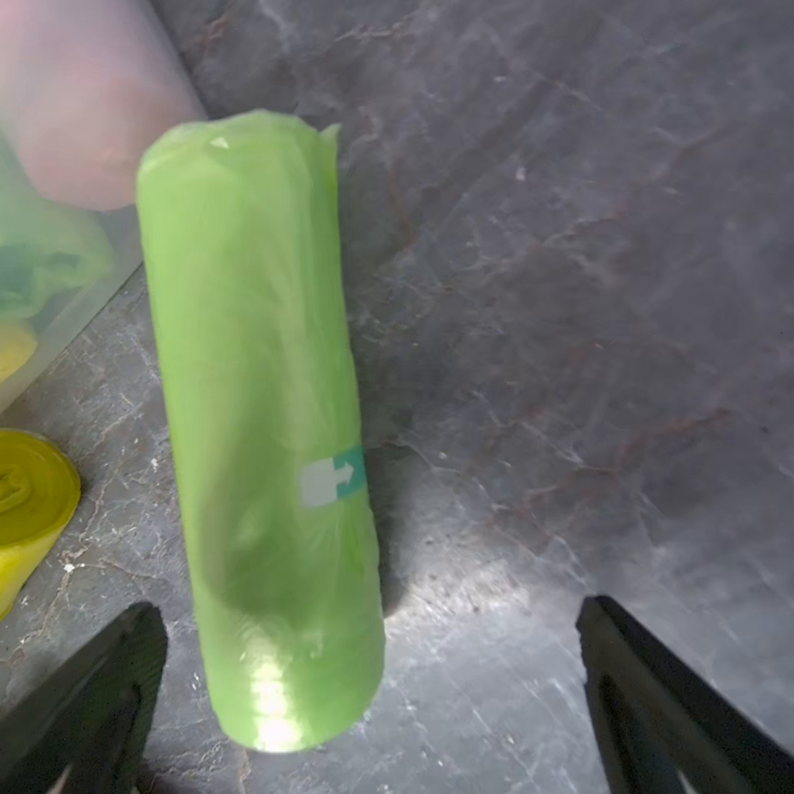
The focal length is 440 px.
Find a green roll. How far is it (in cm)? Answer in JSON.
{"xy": [237, 180], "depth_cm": 9.9}
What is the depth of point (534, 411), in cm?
12.7
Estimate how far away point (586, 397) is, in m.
0.12
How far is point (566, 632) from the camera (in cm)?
13.1
